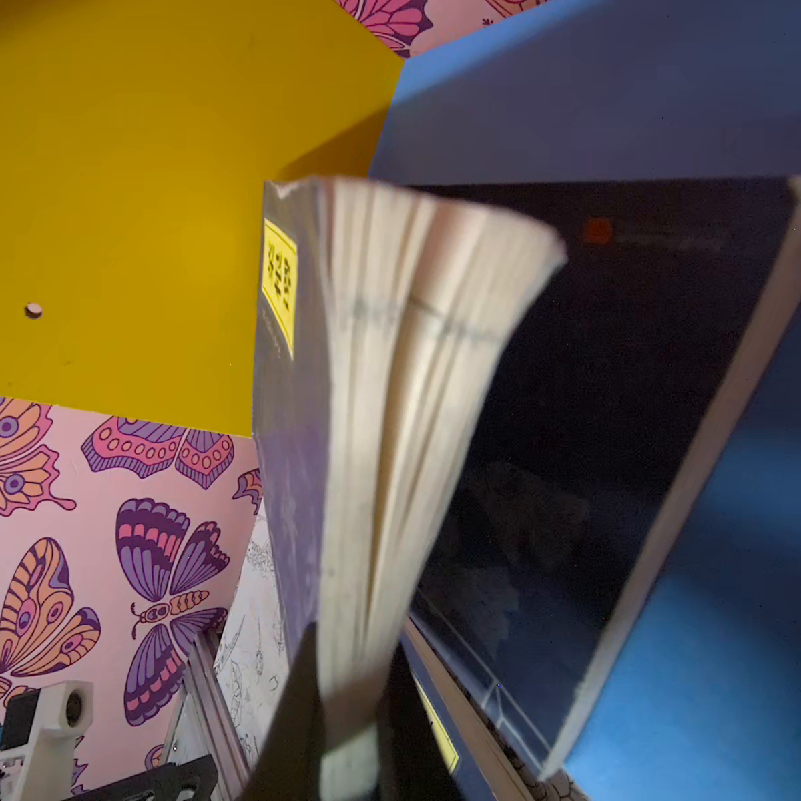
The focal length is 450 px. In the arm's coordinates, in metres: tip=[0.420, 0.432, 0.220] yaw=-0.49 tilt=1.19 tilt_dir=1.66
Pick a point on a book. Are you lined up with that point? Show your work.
Book: at (640, 348)
Where the gripper would land if it went straight down: (492, 636)
Error right in the image ≈ 0.055 m
Error up in the image ≈ 0.056 m
Image right, in the arm's axes = (cos(yaw), sin(yaw)) = (cos(-0.49), sin(-0.49)) = (0.882, -0.471)
Image up, in the arm's axes = (-sin(yaw), cos(yaw)) = (0.471, 0.882)
Move = error right · image right + error up · image up = 0.055 · (0.882, -0.471) + 0.056 · (0.471, 0.882) = (0.075, 0.023) m
Goal = tip + move = (0.420, 0.432) + (0.075, 0.023) = (0.495, 0.455) m
Length of the move = √(0.075² + 0.023²) = 0.078 m
Lined up (within 0.02 m)? 0.078 ≥ 0.02, so no
